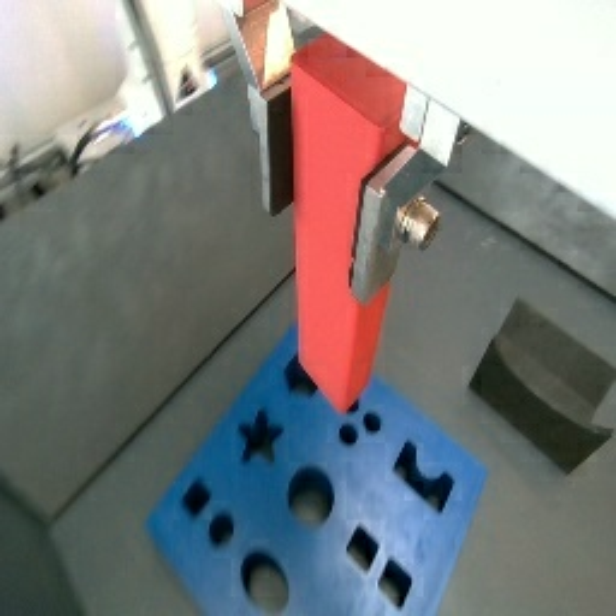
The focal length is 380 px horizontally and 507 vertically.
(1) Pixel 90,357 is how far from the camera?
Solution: I'd say 15.7 inches.
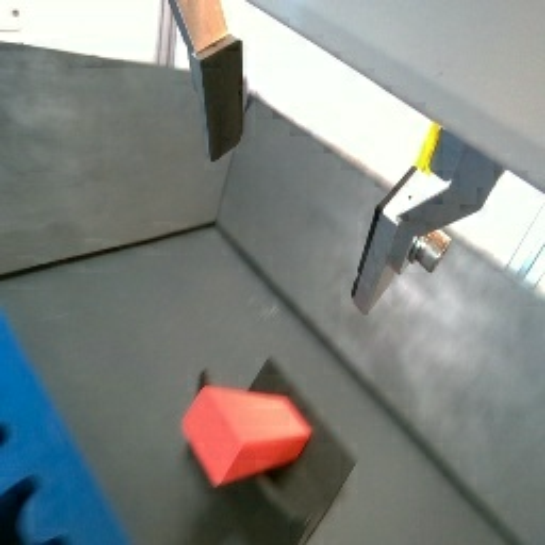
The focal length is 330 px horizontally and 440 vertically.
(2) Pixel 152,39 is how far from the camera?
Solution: I'd say 36.3 inches.
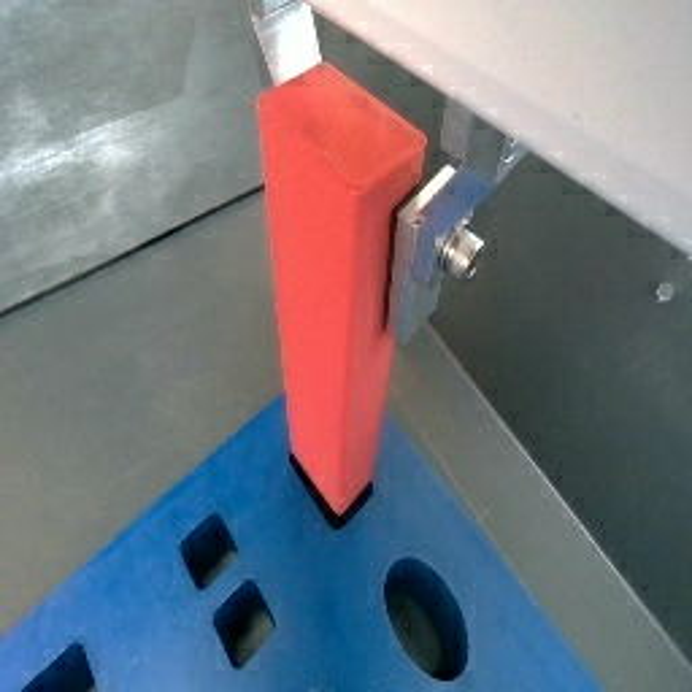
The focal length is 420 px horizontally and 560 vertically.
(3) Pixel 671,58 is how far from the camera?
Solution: I'd say 2.1 inches.
